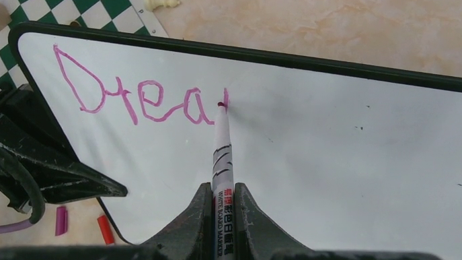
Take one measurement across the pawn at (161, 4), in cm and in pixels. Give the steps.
Actual span ~ 4.2 cm
Opposite edges: (144, 1), (173, 7)
Span in pixels = sqrt((173 - 144)**2 + (7 - 1)**2) = 30 px
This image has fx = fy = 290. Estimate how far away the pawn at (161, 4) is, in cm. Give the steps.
Depth = focal length * actual span / span in pixels = 290 * 4.2 / 30 = 40.6 cm
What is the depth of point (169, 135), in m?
0.21
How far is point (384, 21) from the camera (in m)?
0.36
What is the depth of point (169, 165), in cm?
23.6
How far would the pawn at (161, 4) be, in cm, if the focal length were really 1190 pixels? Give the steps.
Depth = focal length * actual span / span in pixels = 1190 * 4.2 / 30 = 166.6 cm
